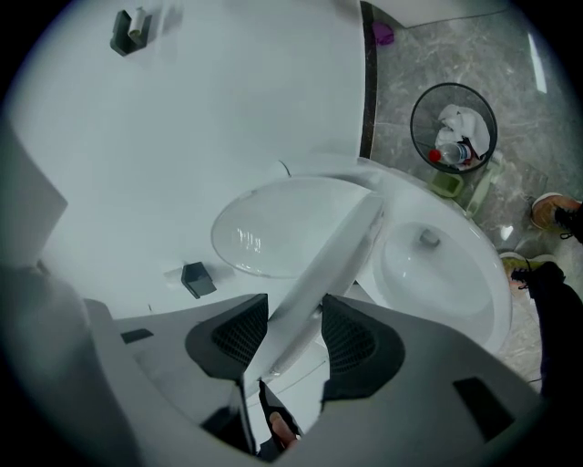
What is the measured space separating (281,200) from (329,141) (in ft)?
1.539

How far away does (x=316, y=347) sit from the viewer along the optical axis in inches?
45.90

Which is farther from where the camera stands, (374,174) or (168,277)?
(168,277)

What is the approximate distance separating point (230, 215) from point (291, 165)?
0.629 feet

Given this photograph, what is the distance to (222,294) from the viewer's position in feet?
2.711

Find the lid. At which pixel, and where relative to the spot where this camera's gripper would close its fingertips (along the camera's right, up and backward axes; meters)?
(268, 238), offset (-0.057, 0.025, -0.259)

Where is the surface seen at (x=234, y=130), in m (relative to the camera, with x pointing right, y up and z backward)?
(-0.208, 0.351, -0.418)

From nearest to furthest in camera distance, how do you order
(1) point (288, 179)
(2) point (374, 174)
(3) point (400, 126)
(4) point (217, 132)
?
1. (1) point (288, 179)
2. (2) point (374, 174)
3. (4) point (217, 132)
4. (3) point (400, 126)

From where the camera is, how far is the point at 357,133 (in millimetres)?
584

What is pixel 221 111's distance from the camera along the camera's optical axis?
1.197 ft

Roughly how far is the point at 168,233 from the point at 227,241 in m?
0.413

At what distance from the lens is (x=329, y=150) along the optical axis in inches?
23.30

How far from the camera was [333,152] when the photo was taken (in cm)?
60.4

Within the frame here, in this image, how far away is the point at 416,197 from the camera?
0.735 ft

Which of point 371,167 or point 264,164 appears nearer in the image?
point 371,167

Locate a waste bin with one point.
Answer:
[425, 108]

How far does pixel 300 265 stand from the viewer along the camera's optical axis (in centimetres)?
45.2

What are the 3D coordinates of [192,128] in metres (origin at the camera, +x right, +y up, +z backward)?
(-0.346, 0.347, -0.355)

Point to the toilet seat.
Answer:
[331, 266]

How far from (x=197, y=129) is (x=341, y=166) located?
0.493 m
